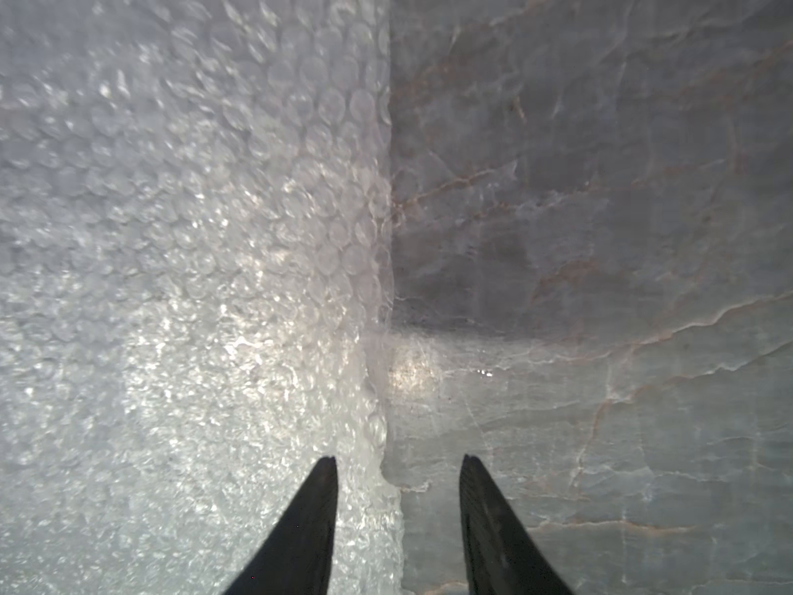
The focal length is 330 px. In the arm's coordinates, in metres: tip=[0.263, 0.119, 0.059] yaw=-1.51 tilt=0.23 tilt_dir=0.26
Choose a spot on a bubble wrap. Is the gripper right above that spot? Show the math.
Bubble wrap: pixel (153, 199)
Going straight down, the gripper lands at: (403, 386)
Offset right in the image ≈ -0.099 m
Offset up in the image ≈ 0.072 m
Image right, in the arm's axes = (cos(yaw), sin(yaw)) = (cos(-1.51), sin(-1.51)) = (0.061, -0.998)
Image up, in the arm's axes = (-sin(yaw), cos(yaw)) = (0.998, 0.061)
Move = offset right × image right + offset up × image up = -0.099 × (0.061, -0.998) + 0.072 × (0.998, 0.061) = (0.066, 0.103) m
Target = tip + move = (0.263, 0.119) + (0.066, 0.103) = (0.329, 0.222) m
Length of the move = √(0.066² + 0.103²) = 0.122 m
Lined up (within 0.02 m)? 0.122 ≥ 0.02, so no
